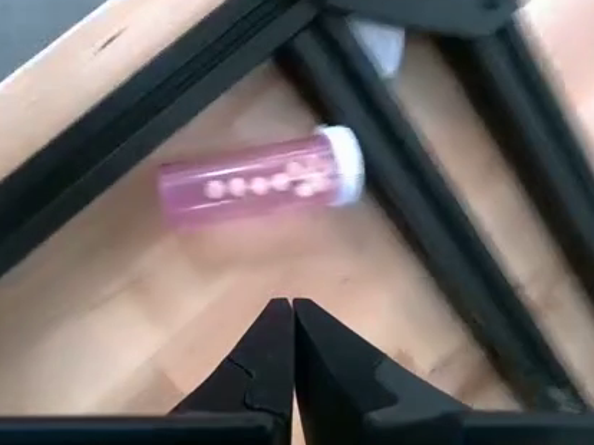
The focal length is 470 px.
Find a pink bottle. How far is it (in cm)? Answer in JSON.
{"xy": [260, 184], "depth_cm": 15.5}
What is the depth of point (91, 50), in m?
0.14
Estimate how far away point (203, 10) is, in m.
0.15
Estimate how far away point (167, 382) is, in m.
0.17
